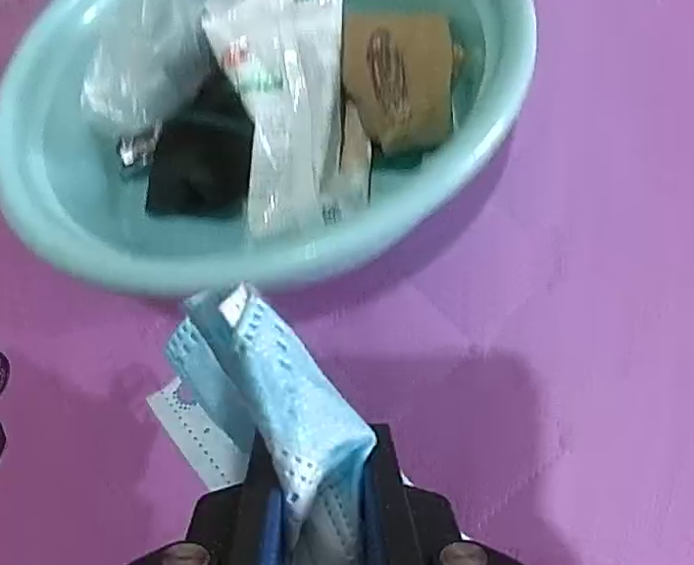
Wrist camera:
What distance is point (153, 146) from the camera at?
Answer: Around 13 inches.
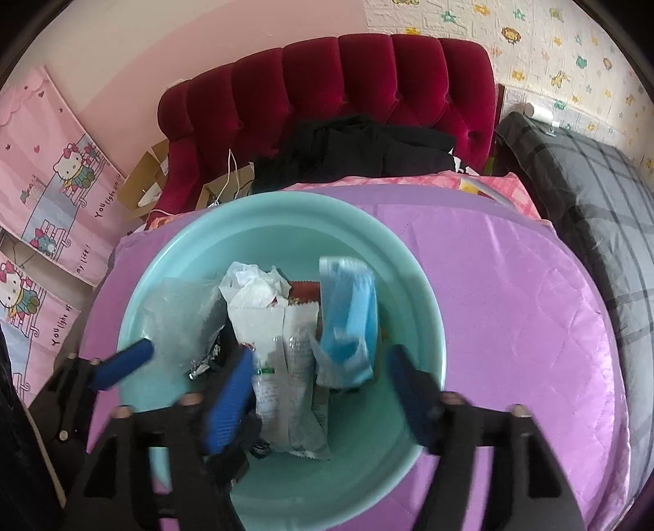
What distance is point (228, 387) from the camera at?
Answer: Around 3 inches.
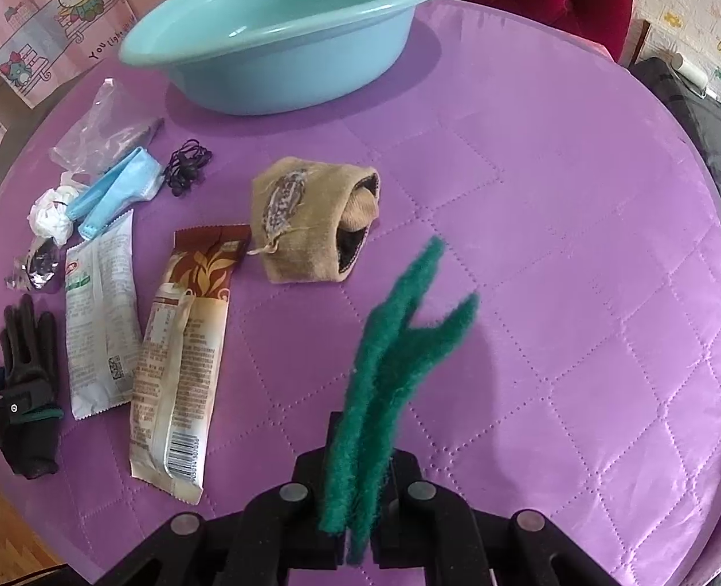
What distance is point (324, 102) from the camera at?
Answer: Around 10 inches.
